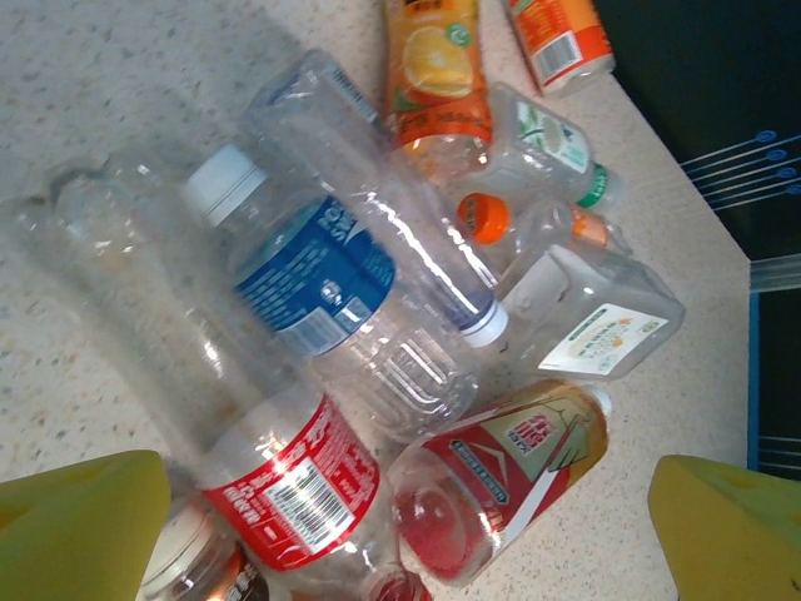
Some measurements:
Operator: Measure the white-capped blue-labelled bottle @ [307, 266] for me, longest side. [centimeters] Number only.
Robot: 15.7
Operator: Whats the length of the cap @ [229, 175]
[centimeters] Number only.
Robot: 2.9
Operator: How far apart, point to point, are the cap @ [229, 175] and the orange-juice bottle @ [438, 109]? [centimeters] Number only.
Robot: 12.4
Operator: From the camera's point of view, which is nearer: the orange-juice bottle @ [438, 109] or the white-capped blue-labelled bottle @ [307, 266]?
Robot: white-capped blue-labelled bottle
